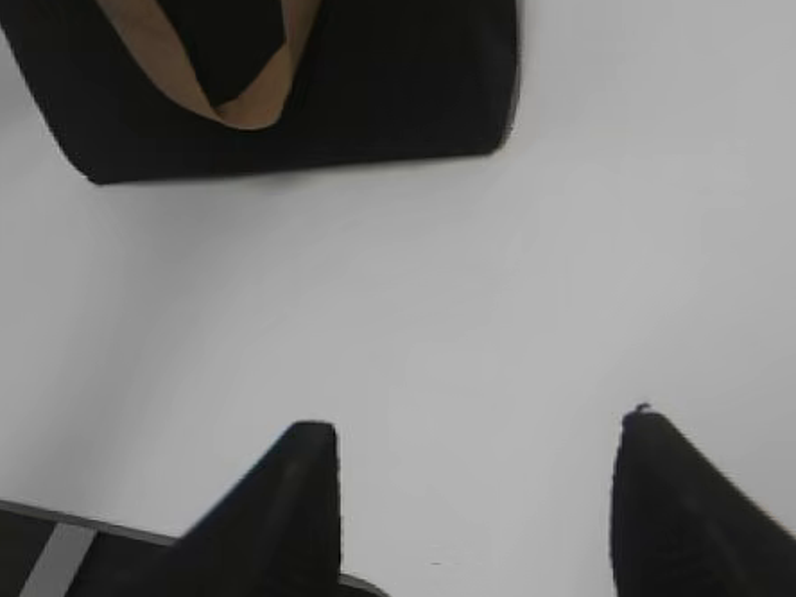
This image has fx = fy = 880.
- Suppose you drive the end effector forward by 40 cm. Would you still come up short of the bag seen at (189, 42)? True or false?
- False
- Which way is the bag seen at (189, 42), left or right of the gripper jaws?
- To grasp the bag seen at (189, 42), the jaws have to slide left.
